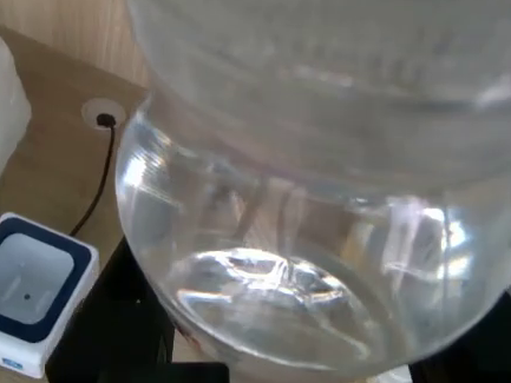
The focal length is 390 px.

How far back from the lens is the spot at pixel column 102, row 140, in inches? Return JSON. {"value_in": 20.1}
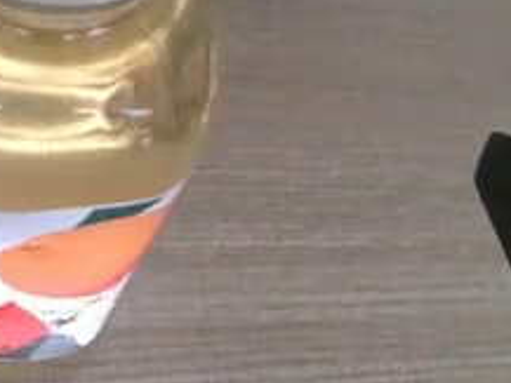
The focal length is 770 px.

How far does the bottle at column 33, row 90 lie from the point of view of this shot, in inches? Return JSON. {"value_in": 4.2}
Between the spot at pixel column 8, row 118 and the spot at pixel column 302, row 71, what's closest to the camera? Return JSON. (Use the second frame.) {"value": "spot at pixel column 8, row 118"}
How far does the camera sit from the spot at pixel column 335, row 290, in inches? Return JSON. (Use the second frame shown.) {"value_in": 11.3}
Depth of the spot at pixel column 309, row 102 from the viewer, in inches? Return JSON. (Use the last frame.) {"value_in": 12.5}
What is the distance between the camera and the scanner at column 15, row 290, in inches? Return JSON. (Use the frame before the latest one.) {"value_in": 12.6}
